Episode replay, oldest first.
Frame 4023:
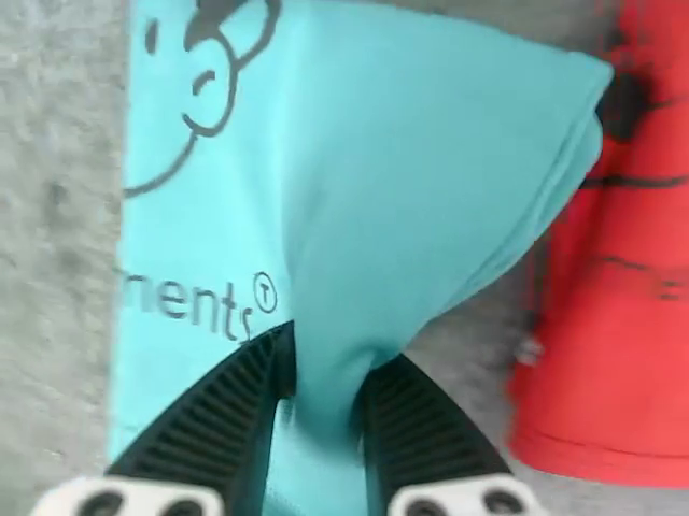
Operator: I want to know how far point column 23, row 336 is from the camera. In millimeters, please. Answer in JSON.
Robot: {"result_mm": 230}
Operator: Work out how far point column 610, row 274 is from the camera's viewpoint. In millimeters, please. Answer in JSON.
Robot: {"result_mm": 164}
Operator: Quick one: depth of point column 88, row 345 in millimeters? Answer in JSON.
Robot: {"result_mm": 229}
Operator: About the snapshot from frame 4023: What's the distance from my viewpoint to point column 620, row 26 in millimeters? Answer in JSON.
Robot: {"result_mm": 165}
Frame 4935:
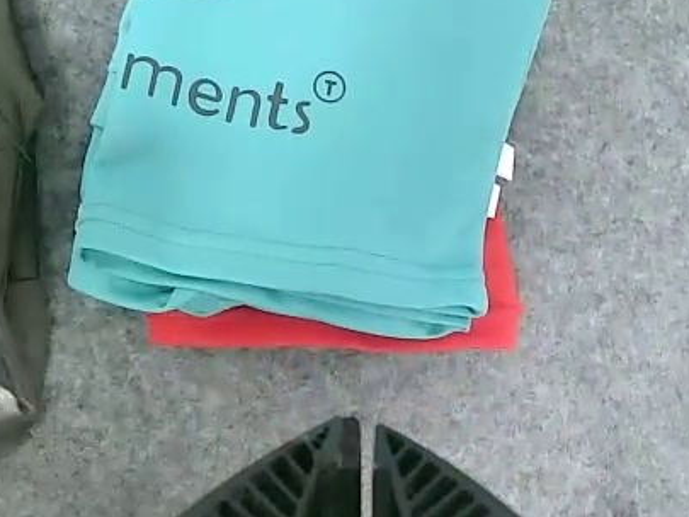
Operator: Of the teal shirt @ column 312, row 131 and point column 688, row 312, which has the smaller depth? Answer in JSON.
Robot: {"result": "teal shirt @ column 312, row 131"}
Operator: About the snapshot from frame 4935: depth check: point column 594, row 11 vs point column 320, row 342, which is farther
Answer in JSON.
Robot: {"result": "point column 594, row 11"}
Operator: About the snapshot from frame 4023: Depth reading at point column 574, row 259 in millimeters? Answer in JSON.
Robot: {"result_mm": 176}
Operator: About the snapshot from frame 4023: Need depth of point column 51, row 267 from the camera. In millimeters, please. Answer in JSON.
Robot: {"result_mm": 217}
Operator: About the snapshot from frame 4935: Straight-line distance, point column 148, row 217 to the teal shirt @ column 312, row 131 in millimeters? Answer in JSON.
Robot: {"result_mm": 64}
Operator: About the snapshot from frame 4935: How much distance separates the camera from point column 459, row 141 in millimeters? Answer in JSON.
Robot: {"result_mm": 286}
